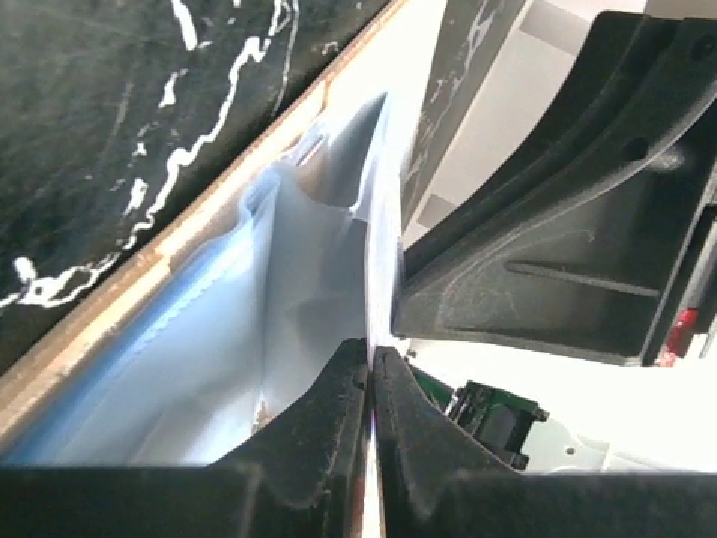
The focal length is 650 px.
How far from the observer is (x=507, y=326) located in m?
0.185

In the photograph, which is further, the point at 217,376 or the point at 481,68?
the point at 481,68

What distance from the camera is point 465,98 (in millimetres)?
259

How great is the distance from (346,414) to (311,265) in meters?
0.038

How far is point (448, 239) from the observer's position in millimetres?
179

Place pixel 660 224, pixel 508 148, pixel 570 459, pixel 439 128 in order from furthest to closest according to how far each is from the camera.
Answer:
pixel 570 459 → pixel 508 148 → pixel 439 128 → pixel 660 224

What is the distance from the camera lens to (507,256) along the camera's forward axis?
0.581 ft

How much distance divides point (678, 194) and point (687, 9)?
7.8 centimetres

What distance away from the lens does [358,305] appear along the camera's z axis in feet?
0.444

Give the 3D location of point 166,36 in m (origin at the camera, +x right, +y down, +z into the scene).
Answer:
(-0.021, -0.026, 0.072)

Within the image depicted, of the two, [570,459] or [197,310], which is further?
[570,459]

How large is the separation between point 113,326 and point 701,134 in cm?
15.9

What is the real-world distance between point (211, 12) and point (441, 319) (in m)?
0.116

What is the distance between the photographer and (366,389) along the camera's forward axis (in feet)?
0.418

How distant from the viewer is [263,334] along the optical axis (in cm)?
13.7

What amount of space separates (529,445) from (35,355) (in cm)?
50.2

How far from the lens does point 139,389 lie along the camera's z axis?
0.102m

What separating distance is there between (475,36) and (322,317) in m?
0.132

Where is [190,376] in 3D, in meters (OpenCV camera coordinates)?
(-0.030, 0.019, 0.116)

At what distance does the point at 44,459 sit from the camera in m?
0.086

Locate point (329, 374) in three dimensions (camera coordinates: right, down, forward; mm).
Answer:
(-5, 19, 118)

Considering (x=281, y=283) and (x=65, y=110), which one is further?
(x=281, y=283)

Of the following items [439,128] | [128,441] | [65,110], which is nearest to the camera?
[65,110]
